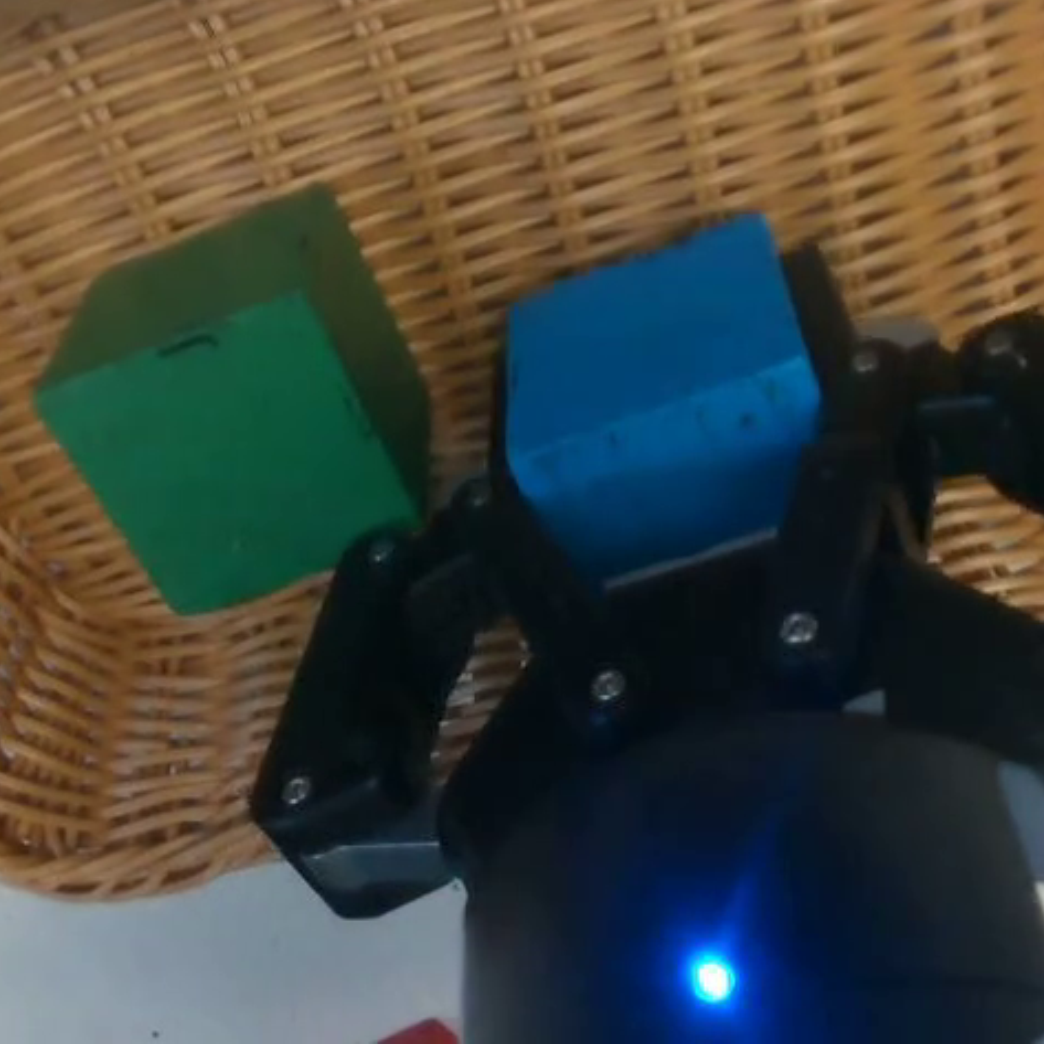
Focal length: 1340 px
<question>To tow the blue block at column 716, row 409 farther from the green block at column 230, row 387, which way should the robot drag it, right or left?</question>
<answer>Right</answer>
<question>Which way, right or left, would the blue block at column 716, row 409 travel in the picture if someone kicked it straight away from the green block at column 230, row 387?</question>
<answer>Right</answer>
